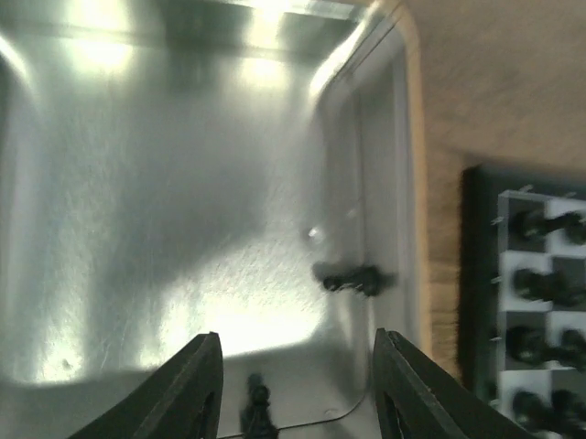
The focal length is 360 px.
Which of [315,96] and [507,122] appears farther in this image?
[507,122]

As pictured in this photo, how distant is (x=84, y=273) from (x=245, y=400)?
93mm

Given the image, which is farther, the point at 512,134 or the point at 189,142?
the point at 512,134

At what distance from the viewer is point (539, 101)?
0.231 metres

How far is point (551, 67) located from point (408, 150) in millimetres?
171

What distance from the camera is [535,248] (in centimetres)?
20.0

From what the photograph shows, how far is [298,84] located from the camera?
0.186 meters

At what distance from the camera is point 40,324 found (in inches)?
5.83

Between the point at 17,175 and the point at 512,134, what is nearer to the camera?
the point at 17,175

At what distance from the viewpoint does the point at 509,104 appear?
224 millimetres

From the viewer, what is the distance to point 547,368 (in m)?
0.196

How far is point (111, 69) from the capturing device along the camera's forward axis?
0.531 ft

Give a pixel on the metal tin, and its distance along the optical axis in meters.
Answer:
(138, 202), 0.161 meters

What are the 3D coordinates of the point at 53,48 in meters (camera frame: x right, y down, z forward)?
(-0.107, -0.077, 0.156)

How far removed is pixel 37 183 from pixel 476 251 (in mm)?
216

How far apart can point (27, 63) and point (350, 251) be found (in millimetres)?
171

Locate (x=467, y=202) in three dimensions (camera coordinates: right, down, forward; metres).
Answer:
(0.098, -0.011, 0.205)

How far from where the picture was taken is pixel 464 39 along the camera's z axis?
0.219 m
